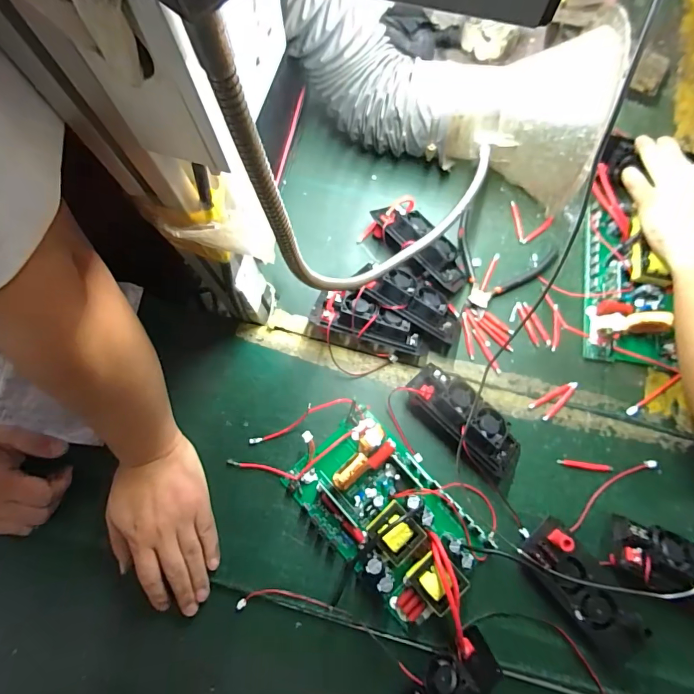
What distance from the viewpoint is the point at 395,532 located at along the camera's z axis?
41.5 centimetres

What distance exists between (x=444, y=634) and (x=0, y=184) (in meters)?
0.520

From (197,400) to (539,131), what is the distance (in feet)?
1.708

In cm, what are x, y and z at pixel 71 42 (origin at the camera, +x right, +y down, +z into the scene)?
(-10.1, -11.1, 14.5)

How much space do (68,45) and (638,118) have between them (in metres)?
0.756

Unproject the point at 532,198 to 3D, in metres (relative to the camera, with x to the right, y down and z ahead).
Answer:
(0.261, -0.208, 0.561)

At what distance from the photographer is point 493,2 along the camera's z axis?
9.9 centimetres

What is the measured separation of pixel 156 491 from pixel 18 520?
150 mm

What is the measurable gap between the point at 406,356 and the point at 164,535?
0.333 meters

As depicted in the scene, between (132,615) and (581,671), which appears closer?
(581,671)

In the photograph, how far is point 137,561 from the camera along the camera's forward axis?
1.342 ft

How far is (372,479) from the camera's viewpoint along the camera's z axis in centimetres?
46.1

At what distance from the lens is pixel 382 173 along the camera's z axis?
1.831 feet

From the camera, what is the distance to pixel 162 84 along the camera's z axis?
15.6cm

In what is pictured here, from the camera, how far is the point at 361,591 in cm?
43.5

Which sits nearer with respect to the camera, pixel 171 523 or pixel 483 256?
pixel 171 523

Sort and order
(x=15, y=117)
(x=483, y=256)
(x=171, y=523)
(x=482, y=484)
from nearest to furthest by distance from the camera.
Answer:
(x=15, y=117), (x=171, y=523), (x=482, y=484), (x=483, y=256)

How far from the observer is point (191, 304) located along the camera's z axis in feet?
1.637

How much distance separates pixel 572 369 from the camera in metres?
0.496

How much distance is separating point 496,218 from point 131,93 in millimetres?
493

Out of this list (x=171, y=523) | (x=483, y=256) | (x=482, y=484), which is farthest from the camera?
(x=483, y=256)

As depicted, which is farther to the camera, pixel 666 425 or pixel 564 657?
pixel 666 425

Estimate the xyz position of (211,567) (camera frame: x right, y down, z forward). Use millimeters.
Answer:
(-149, 242, 436)
